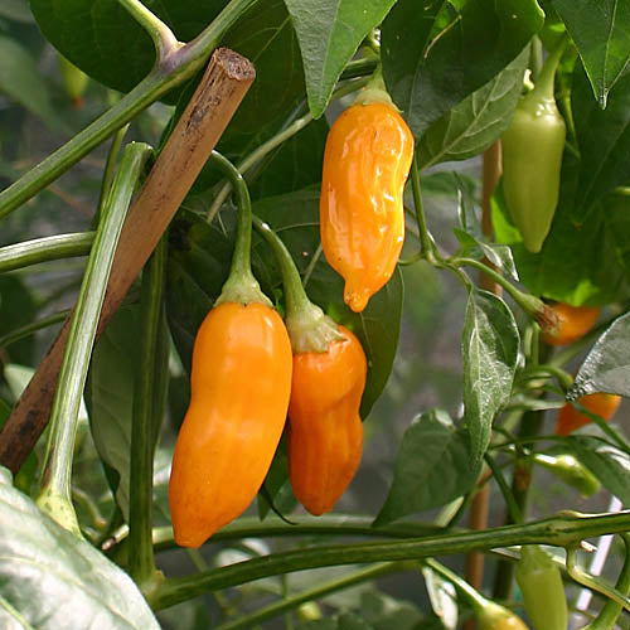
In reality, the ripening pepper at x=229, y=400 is 25 mm wide.
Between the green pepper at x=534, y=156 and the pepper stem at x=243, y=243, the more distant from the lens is the green pepper.
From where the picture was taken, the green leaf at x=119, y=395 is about 454 mm away.
